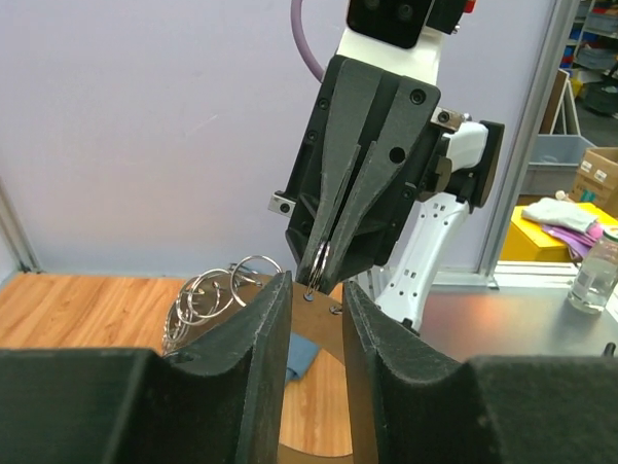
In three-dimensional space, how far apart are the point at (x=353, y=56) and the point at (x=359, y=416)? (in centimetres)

Roughly 18.7 centimetres

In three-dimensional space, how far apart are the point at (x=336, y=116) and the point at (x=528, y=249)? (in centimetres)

Roughly 118.4 centimetres

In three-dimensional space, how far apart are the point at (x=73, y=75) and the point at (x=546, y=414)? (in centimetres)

Roughly 84.4 centimetres

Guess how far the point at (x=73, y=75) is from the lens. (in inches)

Roughly 27.6 inches

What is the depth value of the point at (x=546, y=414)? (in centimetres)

Roughly 3.1 centimetres

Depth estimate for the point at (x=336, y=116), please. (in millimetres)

Roughly 197 millimetres

